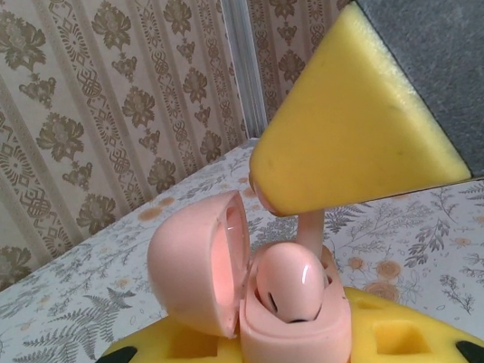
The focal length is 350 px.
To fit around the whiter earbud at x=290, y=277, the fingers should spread 1.3 cm.
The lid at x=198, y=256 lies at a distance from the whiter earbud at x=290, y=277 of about 1.6 cm.
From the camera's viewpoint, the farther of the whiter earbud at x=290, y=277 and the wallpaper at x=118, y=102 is the wallpaper.
